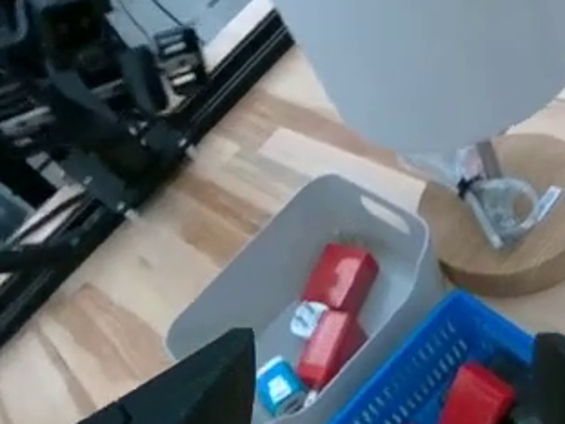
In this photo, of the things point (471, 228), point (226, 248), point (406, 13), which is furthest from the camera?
point (226, 248)

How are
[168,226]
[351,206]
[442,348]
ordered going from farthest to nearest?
[168,226] → [351,206] → [442,348]

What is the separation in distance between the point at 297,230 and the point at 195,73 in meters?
0.177

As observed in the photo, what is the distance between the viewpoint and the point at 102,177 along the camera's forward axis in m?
0.786

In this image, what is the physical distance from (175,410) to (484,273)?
1.246 feet

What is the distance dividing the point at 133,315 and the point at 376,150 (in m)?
0.311

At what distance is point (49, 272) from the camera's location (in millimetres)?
744

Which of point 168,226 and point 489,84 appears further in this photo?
point 168,226

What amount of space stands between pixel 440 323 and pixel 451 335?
0.77 inches

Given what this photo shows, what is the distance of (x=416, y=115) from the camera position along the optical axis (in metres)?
0.308

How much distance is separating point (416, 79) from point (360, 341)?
0.220 meters

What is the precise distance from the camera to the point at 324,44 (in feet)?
0.982

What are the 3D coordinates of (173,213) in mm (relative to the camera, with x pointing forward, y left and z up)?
(718, 128, -3)

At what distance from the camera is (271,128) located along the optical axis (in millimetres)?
731

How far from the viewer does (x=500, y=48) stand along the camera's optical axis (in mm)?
273

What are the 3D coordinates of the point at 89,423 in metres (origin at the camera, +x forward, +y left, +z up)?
(0.070, 0.023, -0.025)

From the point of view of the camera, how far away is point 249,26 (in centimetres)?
90.2

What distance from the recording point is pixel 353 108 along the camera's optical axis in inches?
13.06

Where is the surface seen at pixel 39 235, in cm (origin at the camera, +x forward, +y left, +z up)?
(83.3, 32.8, -3.4)

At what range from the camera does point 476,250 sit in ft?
1.408

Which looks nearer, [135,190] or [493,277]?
[493,277]

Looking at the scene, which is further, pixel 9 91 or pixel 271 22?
pixel 271 22

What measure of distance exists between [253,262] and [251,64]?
412 mm
